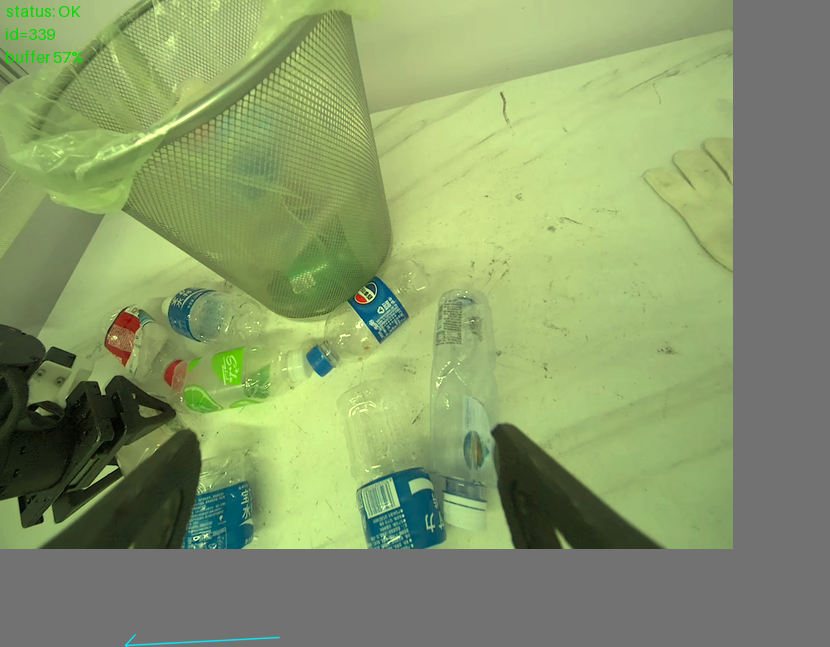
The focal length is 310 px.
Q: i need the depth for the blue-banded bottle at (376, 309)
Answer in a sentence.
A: From the viewpoint of this photo, the blue-banded bottle at (376, 309) is 0.322 metres away.
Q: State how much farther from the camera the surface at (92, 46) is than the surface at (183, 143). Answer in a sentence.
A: Along the optical axis, the surface at (92, 46) is offset behind the surface at (183, 143) by 0.106 metres.
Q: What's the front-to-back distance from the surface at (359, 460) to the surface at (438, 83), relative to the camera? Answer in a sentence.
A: The additional distance from the camera to the surface at (438, 83), beyond the surface at (359, 460), is 0.260 metres.
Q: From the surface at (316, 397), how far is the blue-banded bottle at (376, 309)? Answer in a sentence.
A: As the crow flies, the surface at (316, 397) to the blue-banded bottle at (376, 309) is 0.122 metres.
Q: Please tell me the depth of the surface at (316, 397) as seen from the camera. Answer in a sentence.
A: The distance between the camera and the surface at (316, 397) comes out to 0.352 metres.
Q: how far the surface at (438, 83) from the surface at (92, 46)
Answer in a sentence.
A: The distance from the surface at (438, 83) to the surface at (92, 46) is 0.475 metres.
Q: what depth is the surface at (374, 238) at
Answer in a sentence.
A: The distance from the camera to the surface at (374, 238) is 0.341 metres.
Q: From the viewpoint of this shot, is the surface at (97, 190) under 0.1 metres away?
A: no
